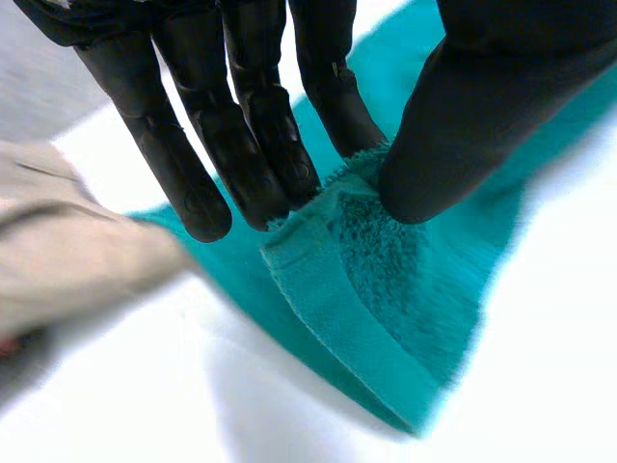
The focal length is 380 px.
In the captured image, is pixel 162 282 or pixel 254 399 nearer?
pixel 254 399

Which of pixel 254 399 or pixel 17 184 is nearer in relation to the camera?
pixel 254 399

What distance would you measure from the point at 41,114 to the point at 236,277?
52.0 centimetres

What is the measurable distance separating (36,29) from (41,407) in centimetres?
54.3

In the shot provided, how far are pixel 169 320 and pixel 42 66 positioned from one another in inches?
20.50

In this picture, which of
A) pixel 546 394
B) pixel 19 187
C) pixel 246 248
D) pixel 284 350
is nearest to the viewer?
pixel 546 394

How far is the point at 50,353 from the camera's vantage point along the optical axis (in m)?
0.259

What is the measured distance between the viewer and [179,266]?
10.66 inches

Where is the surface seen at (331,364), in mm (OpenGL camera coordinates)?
(13, -75, -220)

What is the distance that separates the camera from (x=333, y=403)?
0.203m

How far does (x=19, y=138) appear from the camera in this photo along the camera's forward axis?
0.571m

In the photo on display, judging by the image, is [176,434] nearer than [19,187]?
Yes

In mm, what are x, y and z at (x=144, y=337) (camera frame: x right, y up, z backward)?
(-111, -69, -253)

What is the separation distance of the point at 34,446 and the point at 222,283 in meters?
0.144

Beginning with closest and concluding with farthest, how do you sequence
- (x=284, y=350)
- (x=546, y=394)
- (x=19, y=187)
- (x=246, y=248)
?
(x=546, y=394), (x=284, y=350), (x=246, y=248), (x=19, y=187)

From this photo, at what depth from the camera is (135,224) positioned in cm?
26.1

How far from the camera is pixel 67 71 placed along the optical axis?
1.885 feet

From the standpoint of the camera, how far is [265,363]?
22.4 cm

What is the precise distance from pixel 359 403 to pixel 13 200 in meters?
0.262

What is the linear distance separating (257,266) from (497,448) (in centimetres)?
17.5

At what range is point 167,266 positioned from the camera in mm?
263

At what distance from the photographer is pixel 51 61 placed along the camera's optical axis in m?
0.557

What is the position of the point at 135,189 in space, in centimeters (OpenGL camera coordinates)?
(-18.1, 4.7, -39.3)
